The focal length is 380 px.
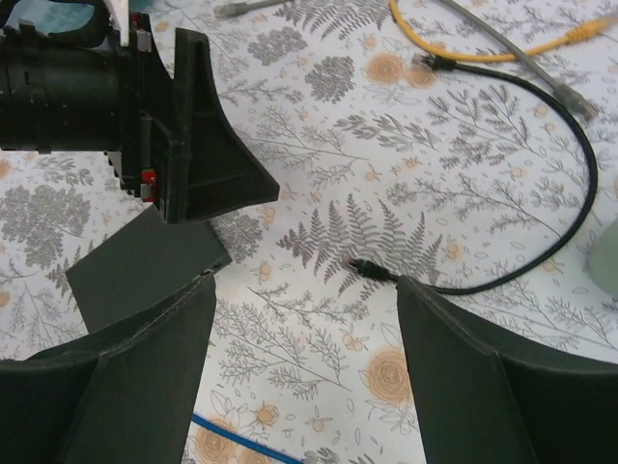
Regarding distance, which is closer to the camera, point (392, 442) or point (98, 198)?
point (392, 442)

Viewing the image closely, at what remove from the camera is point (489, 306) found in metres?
0.321

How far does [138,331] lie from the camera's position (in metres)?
0.090

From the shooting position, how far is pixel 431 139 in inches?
14.79

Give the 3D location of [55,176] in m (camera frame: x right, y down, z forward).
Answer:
(-0.328, -0.077, 0.485)

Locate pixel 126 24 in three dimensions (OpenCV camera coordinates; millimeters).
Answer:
(-91, -105, 187)

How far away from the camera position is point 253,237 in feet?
1.286

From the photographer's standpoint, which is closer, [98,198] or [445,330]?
[445,330]

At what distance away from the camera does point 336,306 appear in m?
0.352

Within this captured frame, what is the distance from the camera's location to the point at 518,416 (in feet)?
0.206

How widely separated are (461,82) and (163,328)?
1.286 ft

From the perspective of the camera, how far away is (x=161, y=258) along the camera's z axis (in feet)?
1.258

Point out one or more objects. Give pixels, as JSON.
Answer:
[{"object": "yellow cable", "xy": [483, 58]}, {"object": "black cable", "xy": [591, 185]}]

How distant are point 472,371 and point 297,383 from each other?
28.4 cm

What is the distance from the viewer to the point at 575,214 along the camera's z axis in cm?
32.5

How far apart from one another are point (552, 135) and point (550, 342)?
0.187 meters

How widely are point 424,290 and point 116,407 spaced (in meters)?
0.092

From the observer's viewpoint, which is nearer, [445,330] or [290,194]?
[445,330]
